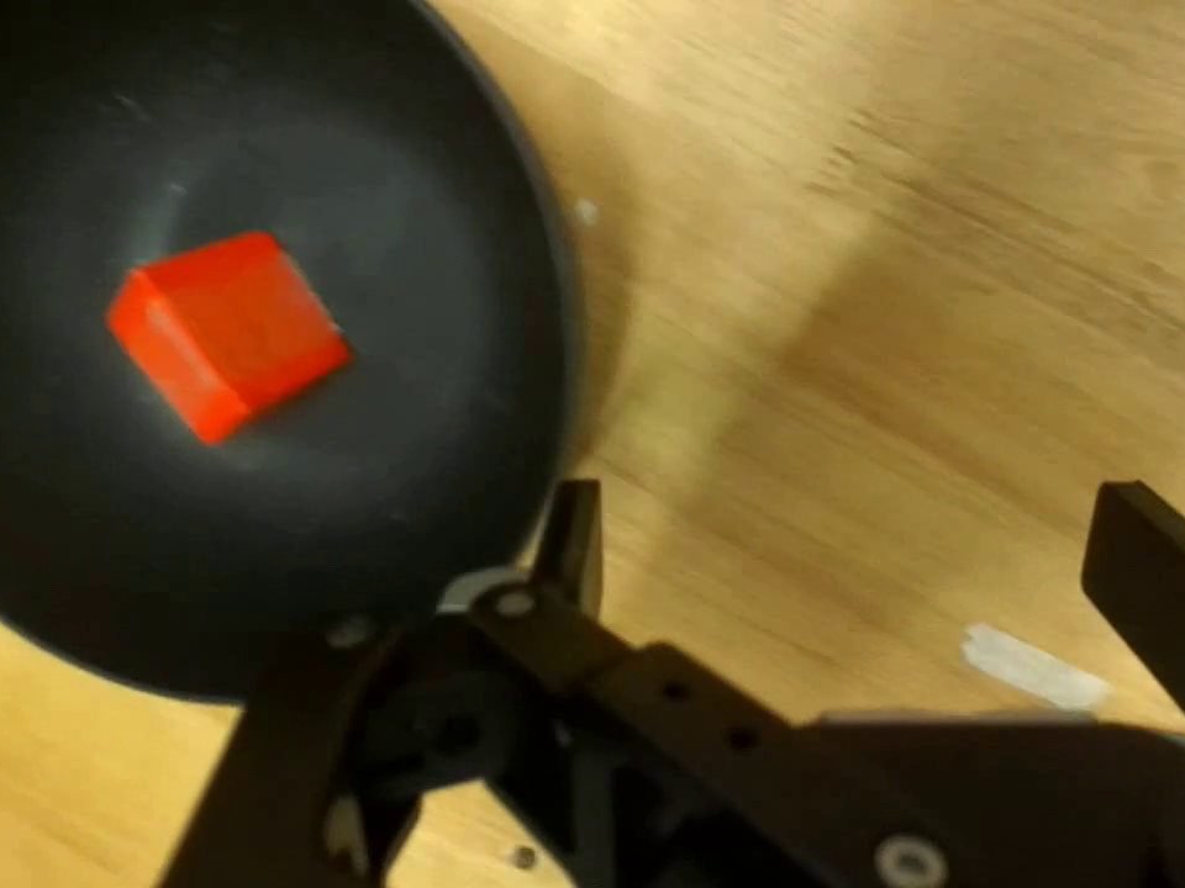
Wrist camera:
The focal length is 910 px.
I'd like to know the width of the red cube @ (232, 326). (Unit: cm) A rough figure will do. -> 5 cm
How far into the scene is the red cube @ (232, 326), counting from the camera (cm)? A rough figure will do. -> 22 cm
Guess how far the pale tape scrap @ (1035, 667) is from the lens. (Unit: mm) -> 250 mm
